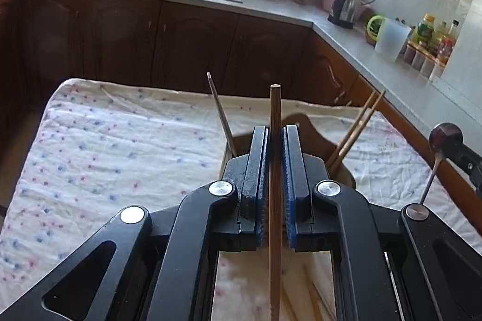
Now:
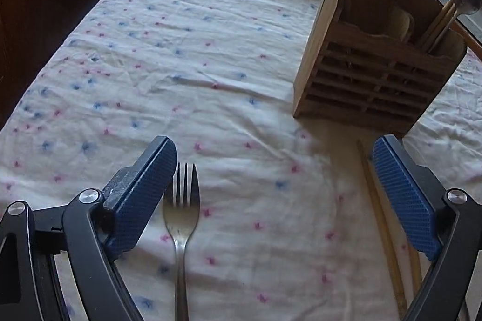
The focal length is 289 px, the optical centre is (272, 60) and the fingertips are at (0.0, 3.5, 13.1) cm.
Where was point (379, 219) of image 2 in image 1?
[292, 319]
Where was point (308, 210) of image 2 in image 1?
out of view
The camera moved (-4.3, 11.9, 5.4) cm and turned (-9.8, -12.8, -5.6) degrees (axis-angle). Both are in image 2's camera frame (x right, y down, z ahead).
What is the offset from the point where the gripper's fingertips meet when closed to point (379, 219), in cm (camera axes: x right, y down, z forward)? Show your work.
Match in image 1: (292, 319)
Lens distortion: too large to triangulate
Estimated depth ≈ 21.4 cm
Right of the camera ≈ 9.5 cm
Down from the camera ≈ 14.1 cm
Offset = (right, down, depth) - fingertips = (9.5, 14.1, 21.4) - (0.0, 3.5, 13.1) = (9.5, 10.6, 8.3) cm
Between the fingers? no
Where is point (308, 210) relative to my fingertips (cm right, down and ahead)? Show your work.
Match in image 1: out of view, so can't triangulate
Estimated depth ≈ 21.0 cm
Right of the camera ≈ 2.9 cm
Down from the camera ≈ 12.2 cm
Offset = (right, down, depth) - fingertips = (2.9, 12.2, 21.0) - (0.0, 3.5, 13.1) = (2.9, 8.7, 7.9) cm
Between the fingers? no
